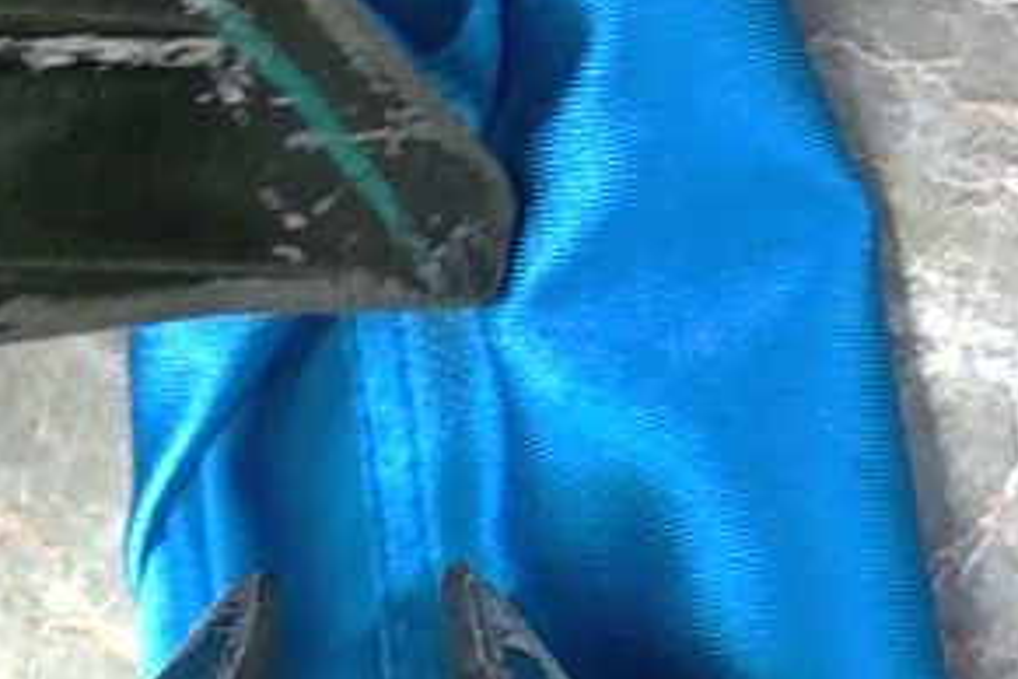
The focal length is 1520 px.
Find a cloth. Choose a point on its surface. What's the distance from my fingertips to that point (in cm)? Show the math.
Where the fingertips would meet: pixel (361, 610), depth ~ 15.0 cm
Cloth: pixel (617, 435), depth ~ 14.3 cm
Forward = object depth - fingertip depth = 14.3 - 15.0 = -0.7 cm
Right of the fingertips ~ 2.4 cm
Down from the fingertips ~ -1.7 cm
Distance = sqrt(forward**2 + right**2 + down**2) = sqrt((-0.7)**2 + 2.4**2 + (-1.7)**2) = 3.0 cm
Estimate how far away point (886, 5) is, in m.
0.143
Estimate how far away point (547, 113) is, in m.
0.147
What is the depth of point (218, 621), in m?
0.137
